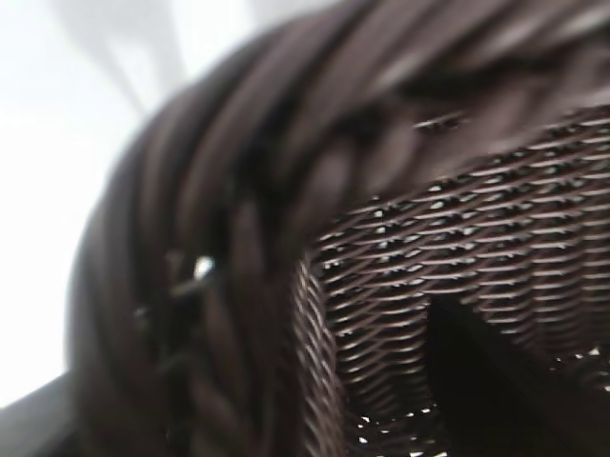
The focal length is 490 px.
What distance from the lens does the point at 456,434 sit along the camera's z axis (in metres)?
0.109

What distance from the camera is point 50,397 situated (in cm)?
6.8

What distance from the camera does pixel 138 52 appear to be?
13.3 centimetres

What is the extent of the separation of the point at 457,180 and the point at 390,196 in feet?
0.074

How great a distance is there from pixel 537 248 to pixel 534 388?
0.099 meters

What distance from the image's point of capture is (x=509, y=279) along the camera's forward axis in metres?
0.175

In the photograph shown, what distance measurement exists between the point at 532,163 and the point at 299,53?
3.26 inches

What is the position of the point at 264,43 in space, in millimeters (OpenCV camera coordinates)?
(-13, -49, 138)

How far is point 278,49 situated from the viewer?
5.50 inches

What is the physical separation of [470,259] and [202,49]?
4.30 inches

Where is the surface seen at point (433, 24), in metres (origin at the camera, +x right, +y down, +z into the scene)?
(0.035, -0.055, 0.143)

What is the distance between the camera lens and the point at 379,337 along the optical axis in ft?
0.569

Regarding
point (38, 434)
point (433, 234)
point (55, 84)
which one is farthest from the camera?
point (433, 234)

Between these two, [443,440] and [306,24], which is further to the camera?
[443,440]

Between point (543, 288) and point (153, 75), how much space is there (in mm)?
148

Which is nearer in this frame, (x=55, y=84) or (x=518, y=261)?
(x=55, y=84)

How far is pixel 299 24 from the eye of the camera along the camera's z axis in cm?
13.8

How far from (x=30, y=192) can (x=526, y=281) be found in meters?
0.163

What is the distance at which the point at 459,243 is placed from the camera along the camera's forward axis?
16.6cm

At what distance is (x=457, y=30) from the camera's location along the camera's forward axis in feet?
0.469

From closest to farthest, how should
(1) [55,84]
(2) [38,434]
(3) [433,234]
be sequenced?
(2) [38,434] < (1) [55,84] < (3) [433,234]

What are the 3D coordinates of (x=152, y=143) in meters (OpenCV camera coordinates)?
(-0.046, -0.021, 0.143)
